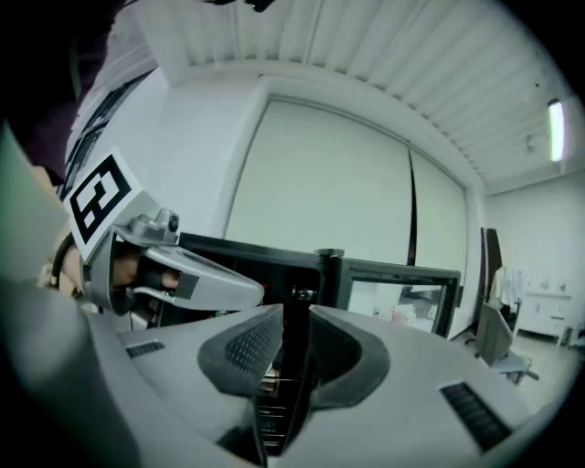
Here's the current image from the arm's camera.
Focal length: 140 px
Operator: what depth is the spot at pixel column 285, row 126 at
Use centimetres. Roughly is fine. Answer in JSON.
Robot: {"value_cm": 105}
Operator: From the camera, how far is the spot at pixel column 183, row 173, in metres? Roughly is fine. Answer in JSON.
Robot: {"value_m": 0.74}
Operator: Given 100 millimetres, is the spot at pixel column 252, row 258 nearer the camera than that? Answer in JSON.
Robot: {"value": false}
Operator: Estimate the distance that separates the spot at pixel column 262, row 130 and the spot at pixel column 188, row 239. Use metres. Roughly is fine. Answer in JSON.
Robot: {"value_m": 1.20}
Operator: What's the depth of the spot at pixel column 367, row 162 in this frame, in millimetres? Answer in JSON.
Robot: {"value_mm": 1163}
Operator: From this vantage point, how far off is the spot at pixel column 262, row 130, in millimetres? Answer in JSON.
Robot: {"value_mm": 1019}
